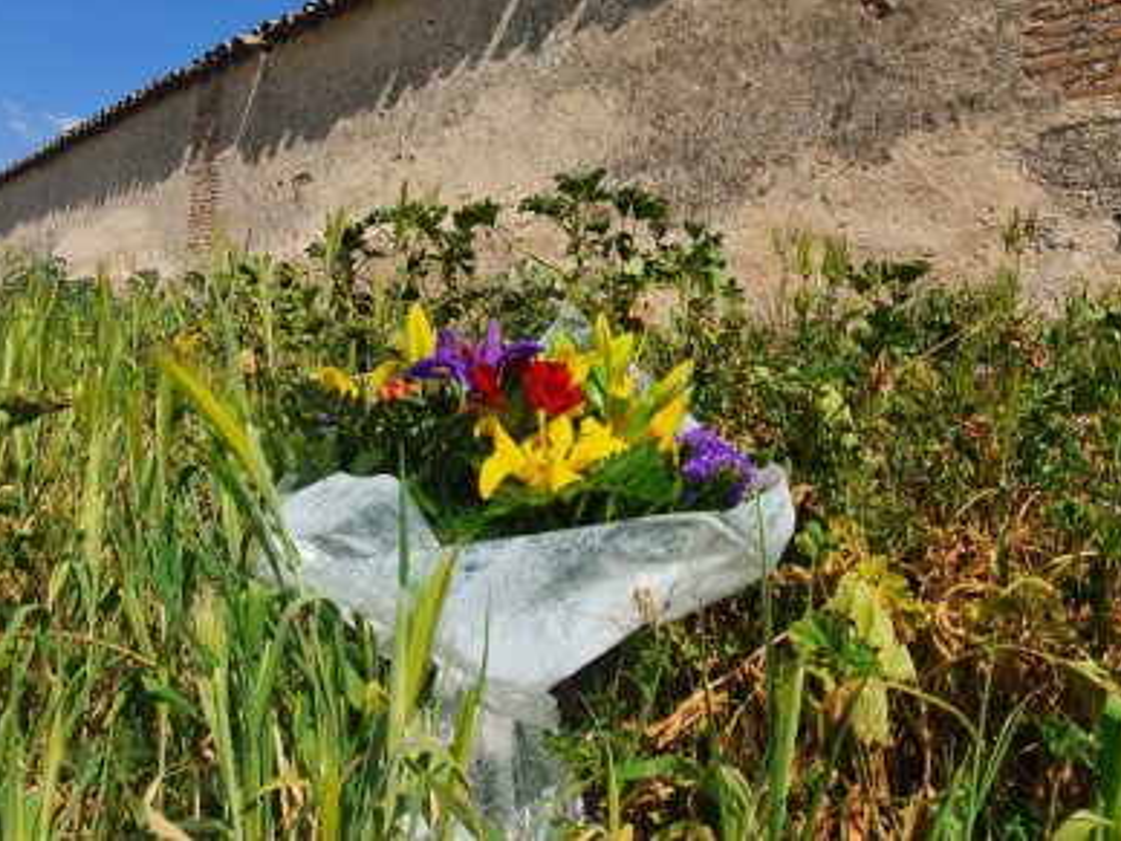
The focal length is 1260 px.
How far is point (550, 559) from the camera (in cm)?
103.8
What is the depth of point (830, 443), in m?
1.331
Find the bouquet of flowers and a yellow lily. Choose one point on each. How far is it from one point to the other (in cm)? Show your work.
Bouquet of flowers: pixel (521, 515), depth ≈ 110.4 cm
Yellow lily: pixel (547, 455), depth ≈ 108.9 cm
Gap in the image plane ≈ 5.9 cm
Depth gap = 110.4 - 108.9 = 1.5 cm
Distance = √(gap in the image plane² + depth gap²) = √(5.9² + 1.5²) = 6.1 cm
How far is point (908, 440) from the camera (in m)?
1.398
